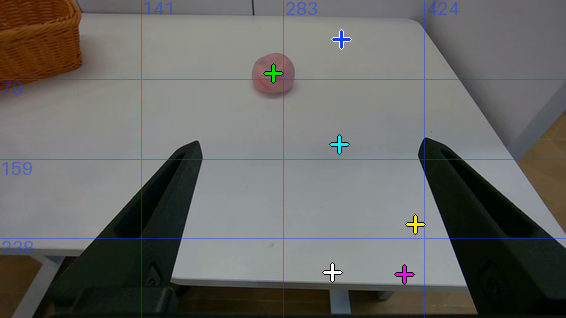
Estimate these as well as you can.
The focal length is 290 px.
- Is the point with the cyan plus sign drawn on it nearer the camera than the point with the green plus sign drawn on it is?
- yes
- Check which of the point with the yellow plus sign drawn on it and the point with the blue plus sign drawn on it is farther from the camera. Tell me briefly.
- It's the point with the blue plus sign drawn on it.
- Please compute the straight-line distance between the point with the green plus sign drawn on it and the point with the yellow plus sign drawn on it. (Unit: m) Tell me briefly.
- 0.257m or so.
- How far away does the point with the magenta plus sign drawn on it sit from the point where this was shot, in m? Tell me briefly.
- It's roughly 0.228m from the lens.
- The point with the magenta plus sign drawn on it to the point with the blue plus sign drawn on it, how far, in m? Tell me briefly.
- The distance is about 0.440m.
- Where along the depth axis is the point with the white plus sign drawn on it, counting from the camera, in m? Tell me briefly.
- It's 0.229m away.
